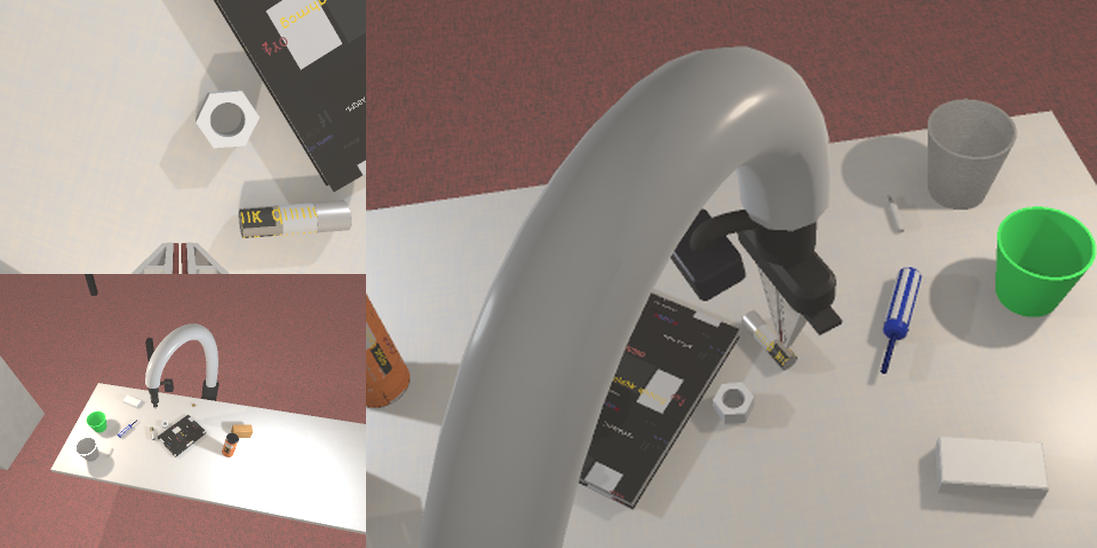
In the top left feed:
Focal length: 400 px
The image puts the nut at pixel (234, 135) at a depth of 0.237 m.
Seen from the camera, the battery at pixel (294, 219) lies at a depth of 0.242 m.
By my estimate, the book at pixel (347, 18) is 0.227 m from the camera.
In camera coordinates, the spot at (287, 256) has a depth of 0.265 m.
The book at pixel (347, 18) lies at a distance from the battery at pixel (294, 219) of about 0.120 m.
The distance of the spot at (360, 6) from the spot at (225, 75) is about 0.083 m.
The camera's distance to the spot at (141, 143) comes out to 0.253 m.
